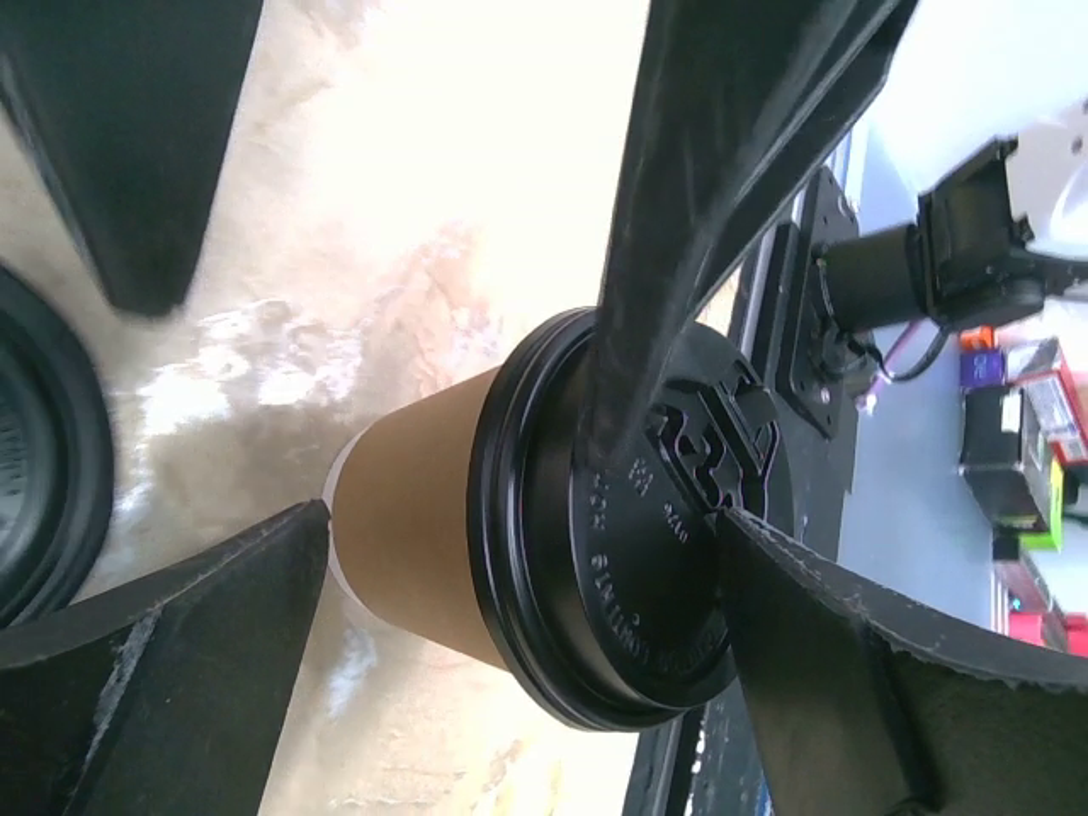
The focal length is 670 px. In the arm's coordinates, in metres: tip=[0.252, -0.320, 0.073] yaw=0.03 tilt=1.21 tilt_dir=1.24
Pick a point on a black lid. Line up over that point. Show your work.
Black lid: at (595, 565)
Where the gripper would land: (518, 522)
Gap right in the picture ≈ -0.014 m, ignoring height (the point only appears right of the landing spot because of the viewpoint)
Gap up in the picture ≈ -0.009 m
Picture right, in the arm's axes = (cos(yaw), sin(yaw)) = (cos(0.03), sin(0.03)) = (1.000, 0.030)
Picture up, in the arm's axes = (-sin(yaw), cos(yaw)) = (-0.030, 1.000)
Move = gap right · picture right + gap up · picture up = -0.014 · (1.000, 0.030) + (-0.009) · (-0.030, 1.000) = (-0.014, -0.009) m
Target = tip + move = (0.252, -0.320) + (-0.014, -0.009) = (0.238, -0.329) m
Distance to move = √((-0.014)² + (-0.009)²) = 0.017 m
Lined up before moving (within 0.02 m)? 0.017 < 0.02, so yes
